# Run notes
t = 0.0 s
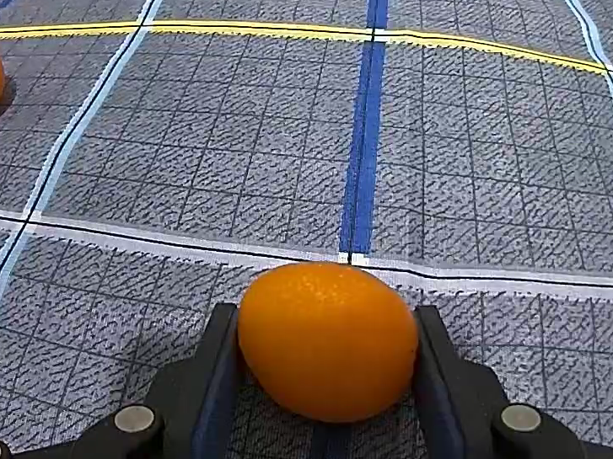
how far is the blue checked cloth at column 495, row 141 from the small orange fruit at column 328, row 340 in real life About 4.1 inches.
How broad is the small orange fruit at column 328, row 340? About 1.4 inches.
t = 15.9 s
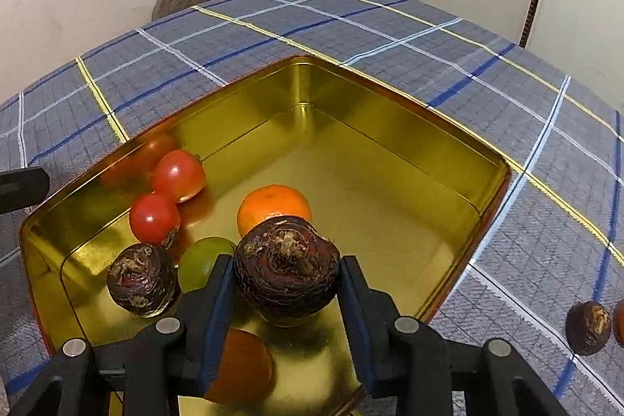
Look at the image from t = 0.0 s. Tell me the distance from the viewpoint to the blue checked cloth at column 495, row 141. About 6.7 inches.
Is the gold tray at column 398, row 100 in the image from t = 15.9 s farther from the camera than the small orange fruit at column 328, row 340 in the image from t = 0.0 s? Yes.
